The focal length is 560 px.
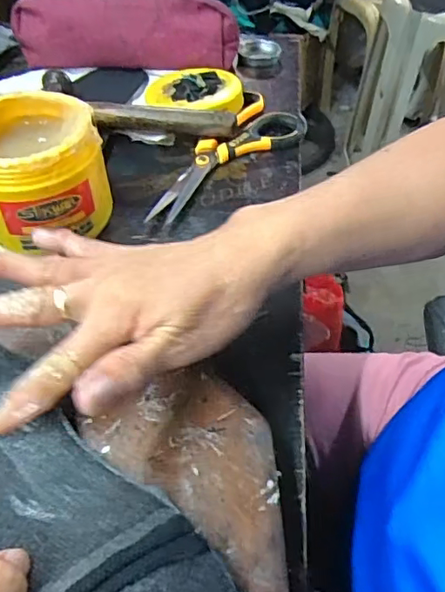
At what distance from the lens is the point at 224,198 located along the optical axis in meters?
0.457

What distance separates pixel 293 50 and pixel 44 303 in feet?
1.500

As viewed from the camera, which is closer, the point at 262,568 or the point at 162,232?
the point at 262,568

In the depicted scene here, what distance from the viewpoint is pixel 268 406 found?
326mm

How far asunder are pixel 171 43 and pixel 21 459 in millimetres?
426

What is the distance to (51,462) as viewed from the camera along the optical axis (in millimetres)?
285

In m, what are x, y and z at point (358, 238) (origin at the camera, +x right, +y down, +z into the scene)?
(0.077, -0.033, 0.312)

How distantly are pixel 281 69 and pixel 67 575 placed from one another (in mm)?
529

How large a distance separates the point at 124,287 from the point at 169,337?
36 millimetres

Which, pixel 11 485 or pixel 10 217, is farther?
pixel 10 217

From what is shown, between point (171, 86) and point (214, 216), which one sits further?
point (171, 86)

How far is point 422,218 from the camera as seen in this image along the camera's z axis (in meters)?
0.319

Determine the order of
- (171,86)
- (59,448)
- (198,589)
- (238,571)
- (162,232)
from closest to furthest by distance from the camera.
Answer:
(198,589) → (238,571) → (59,448) → (162,232) → (171,86)

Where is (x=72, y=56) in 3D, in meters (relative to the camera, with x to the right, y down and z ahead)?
(-0.154, -0.248, 0.576)

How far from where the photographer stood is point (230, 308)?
0.950 ft

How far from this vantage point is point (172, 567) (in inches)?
9.28

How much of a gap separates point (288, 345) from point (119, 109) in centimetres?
26.9

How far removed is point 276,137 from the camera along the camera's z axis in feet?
1.645

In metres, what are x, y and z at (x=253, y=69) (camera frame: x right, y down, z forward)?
(0.035, -0.250, 0.601)

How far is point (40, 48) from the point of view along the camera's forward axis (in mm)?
575

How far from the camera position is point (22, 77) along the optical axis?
57.8cm

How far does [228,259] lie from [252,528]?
129 mm

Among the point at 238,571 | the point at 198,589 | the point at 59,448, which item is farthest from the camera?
the point at 59,448
